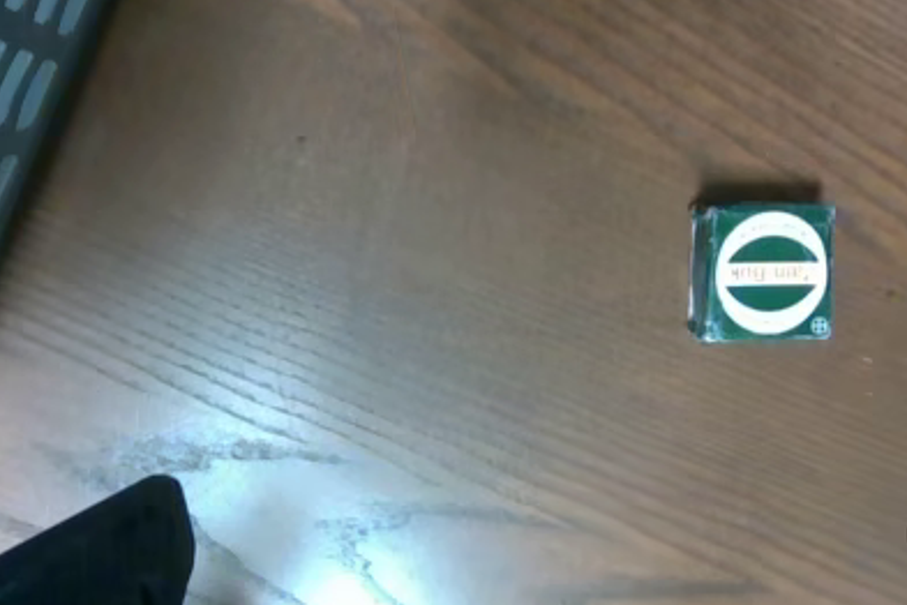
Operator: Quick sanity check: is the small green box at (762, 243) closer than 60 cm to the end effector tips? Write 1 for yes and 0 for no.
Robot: 1
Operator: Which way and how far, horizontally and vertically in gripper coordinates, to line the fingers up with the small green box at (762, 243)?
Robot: right 10.0 cm and down 7.3 cm
